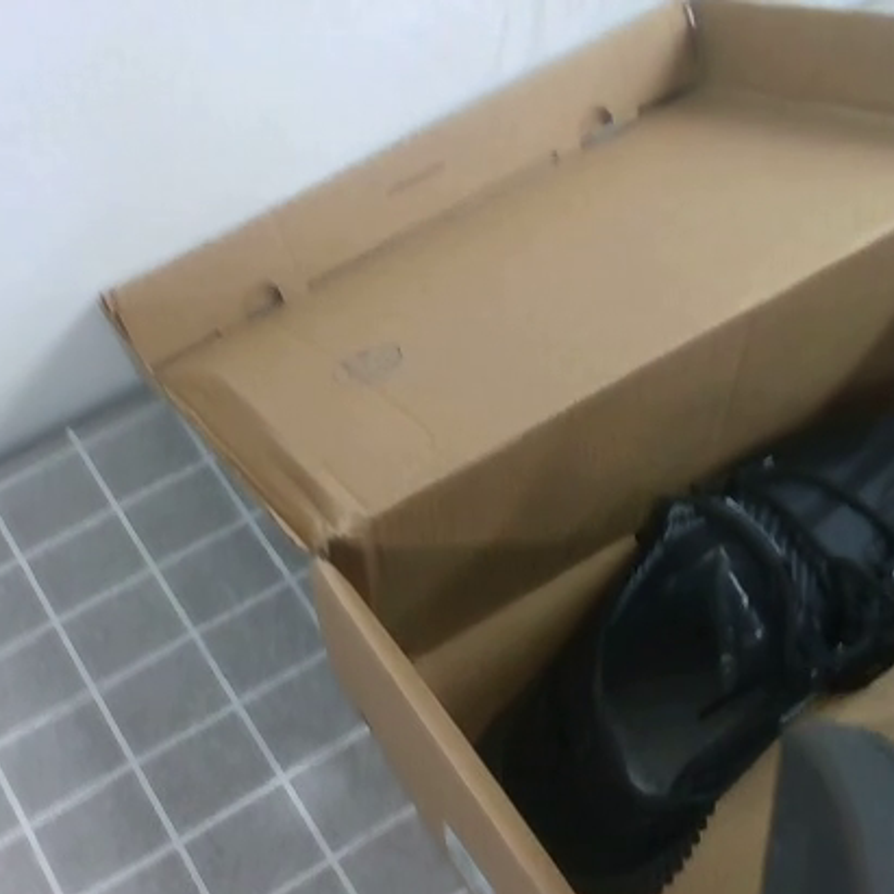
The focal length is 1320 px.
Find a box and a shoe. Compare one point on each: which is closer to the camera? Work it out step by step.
Box: at (742, 216), depth ~ 53.8 cm
Shoe: at (766, 586), depth ~ 47.6 cm
Depths: 47.6 < 53.8
Closer to the camera: shoe
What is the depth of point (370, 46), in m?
0.57
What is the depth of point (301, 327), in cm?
59.5
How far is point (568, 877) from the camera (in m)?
0.47
